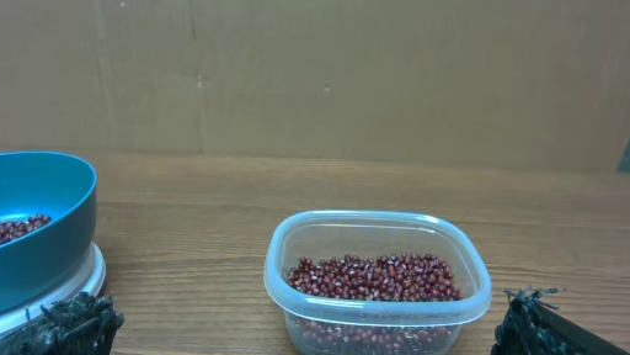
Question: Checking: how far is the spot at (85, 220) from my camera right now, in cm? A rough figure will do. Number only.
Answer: 30

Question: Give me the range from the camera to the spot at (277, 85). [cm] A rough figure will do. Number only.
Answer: 59

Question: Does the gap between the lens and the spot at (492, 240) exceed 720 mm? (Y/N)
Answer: N

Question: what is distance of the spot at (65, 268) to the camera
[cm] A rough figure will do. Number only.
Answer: 30

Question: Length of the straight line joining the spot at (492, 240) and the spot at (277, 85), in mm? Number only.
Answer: 357

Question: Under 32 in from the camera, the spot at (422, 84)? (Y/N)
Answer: Y

